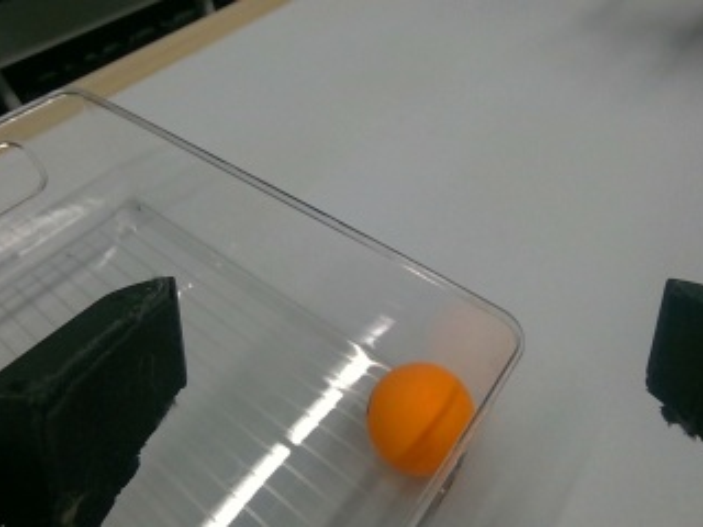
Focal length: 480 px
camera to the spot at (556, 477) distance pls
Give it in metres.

0.186

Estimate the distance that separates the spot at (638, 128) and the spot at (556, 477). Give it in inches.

10.1

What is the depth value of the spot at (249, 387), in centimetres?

22.0

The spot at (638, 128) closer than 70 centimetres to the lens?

Yes.

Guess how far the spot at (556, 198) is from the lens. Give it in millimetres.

286

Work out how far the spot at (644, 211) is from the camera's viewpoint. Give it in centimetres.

27.3

